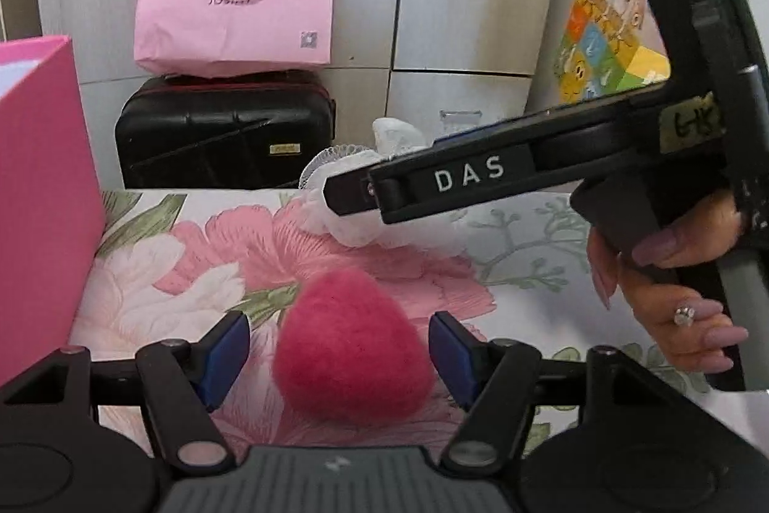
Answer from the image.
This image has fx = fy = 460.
the red fuzzy pompom at [351, 360] breadth (inches) = 2.1
front-most of the floral bedspread at [176, 259], the red fuzzy pompom at [351, 360] = red fuzzy pompom
